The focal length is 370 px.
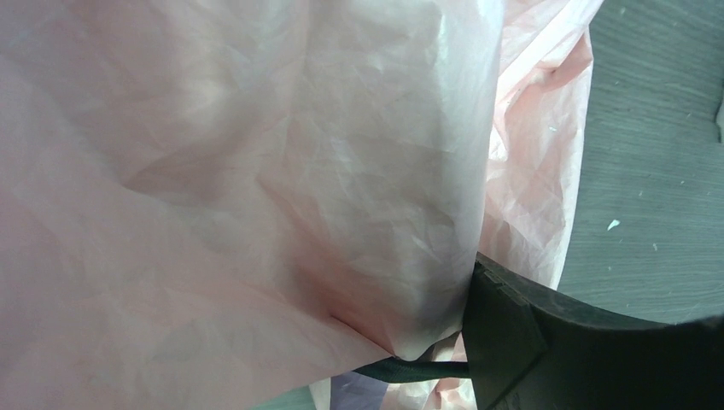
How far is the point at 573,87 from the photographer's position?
0.138m

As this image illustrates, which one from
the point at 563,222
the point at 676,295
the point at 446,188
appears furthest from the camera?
the point at 676,295

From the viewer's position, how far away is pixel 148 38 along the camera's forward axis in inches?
4.33

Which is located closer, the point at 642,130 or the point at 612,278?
the point at 642,130

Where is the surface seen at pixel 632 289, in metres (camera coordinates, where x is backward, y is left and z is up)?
(-0.285, -0.212, -0.064)

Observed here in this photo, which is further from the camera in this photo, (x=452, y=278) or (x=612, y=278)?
(x=612, y=278)

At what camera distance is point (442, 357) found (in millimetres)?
122

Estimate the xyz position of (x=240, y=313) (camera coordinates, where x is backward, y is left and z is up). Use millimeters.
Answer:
(-118, 39, -34)

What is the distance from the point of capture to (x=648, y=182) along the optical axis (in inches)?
9.53

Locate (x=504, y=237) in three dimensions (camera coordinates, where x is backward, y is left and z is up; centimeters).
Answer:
(-13.9, -5.4, -1.1)

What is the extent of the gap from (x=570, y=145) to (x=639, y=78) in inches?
4.41

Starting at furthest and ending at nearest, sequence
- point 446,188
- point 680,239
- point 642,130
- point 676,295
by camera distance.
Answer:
1. point 676,295
2. point 680,239
3. point 642,130
4. point 446,188

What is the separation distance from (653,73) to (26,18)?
10.96 inches

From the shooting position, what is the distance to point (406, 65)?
0.088 m

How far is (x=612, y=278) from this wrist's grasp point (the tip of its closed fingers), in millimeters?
223

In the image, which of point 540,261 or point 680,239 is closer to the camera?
point 540,261

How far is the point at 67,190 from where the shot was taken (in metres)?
0.112

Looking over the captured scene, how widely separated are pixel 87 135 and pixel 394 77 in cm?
9.7

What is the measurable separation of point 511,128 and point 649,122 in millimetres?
140

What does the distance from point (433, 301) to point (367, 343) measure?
0.025 meters

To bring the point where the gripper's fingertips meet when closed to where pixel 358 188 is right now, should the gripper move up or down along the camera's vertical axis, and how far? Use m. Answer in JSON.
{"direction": "up", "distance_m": 0.023}

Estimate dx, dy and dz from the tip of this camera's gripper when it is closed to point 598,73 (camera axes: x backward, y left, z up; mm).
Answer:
(-41, -126, 87)

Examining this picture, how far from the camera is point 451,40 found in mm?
86

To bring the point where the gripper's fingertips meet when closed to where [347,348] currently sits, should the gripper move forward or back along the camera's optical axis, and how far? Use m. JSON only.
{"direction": "back", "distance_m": 0.035}

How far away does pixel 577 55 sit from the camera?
0.456ft

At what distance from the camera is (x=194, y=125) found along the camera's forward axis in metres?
0.120

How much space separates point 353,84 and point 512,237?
0.086 m
